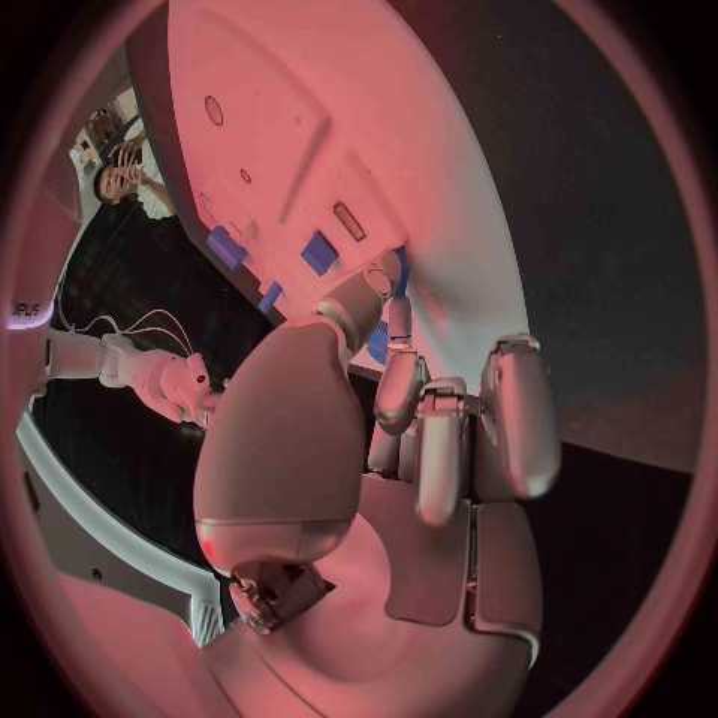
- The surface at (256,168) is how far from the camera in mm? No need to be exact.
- roughly 117 mm
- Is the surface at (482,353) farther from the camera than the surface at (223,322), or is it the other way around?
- the surface at (223,322)
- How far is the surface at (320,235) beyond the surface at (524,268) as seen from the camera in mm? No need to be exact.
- roughly 58 mm
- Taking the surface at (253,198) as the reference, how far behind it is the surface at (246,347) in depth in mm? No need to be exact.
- roughly 1092 mm
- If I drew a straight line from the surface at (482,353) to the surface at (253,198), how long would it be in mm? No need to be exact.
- roughly 236 mm
